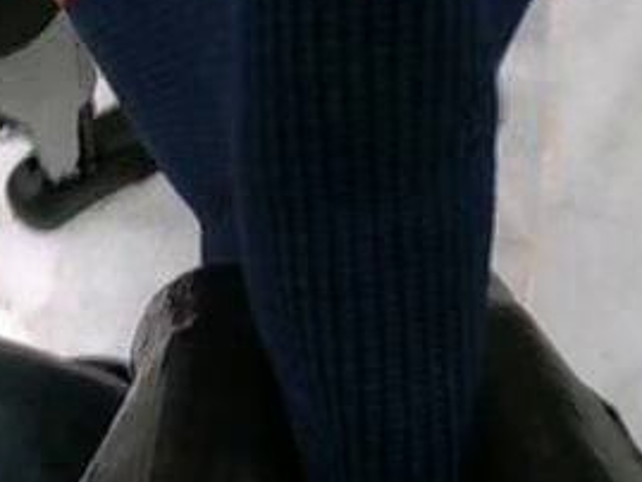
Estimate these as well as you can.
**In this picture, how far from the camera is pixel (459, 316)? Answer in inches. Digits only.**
2.3

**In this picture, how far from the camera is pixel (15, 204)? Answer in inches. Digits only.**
32.2

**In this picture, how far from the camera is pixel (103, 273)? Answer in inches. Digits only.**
32.8

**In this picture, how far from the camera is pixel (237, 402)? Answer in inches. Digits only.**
2.5

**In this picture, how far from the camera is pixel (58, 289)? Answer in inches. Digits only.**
32.8

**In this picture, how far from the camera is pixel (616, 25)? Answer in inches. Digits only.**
33.4

